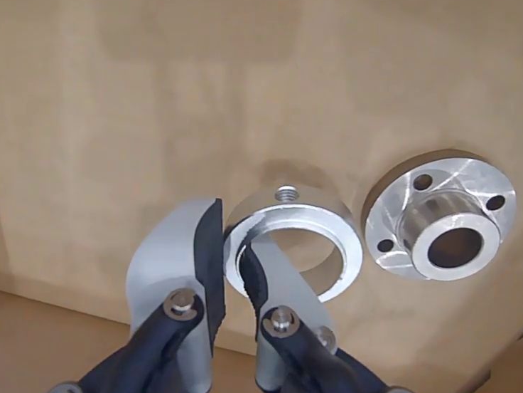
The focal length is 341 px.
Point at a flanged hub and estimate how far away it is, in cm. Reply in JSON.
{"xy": [429, 215], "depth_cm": 11.8}
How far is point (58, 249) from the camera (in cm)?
17.1
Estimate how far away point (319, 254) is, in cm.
15.3
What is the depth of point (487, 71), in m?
0.109
